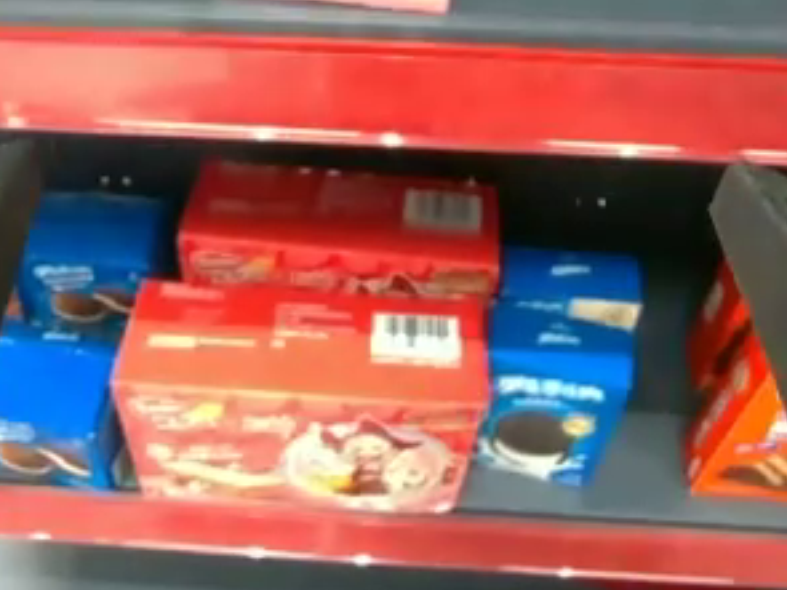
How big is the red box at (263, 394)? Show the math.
Real span ≈ 23.6 cm
Edge pixels: (115, 385), (483, 409)
Span in pixels = √((483 - 115)² + (409 - 385)²) = 369 px
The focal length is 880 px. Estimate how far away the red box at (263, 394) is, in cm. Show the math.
Distance = focal length · real span / span in pixels = 880 · 23.6 / 369 = 56.3 cm
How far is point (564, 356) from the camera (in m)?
0.590
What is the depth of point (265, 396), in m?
0.560
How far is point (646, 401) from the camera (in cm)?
70.8
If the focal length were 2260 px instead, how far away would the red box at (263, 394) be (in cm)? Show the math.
Distance = focal length · real span / span in pixels = 2260 · 23.6 / 369 = 144.5 cm
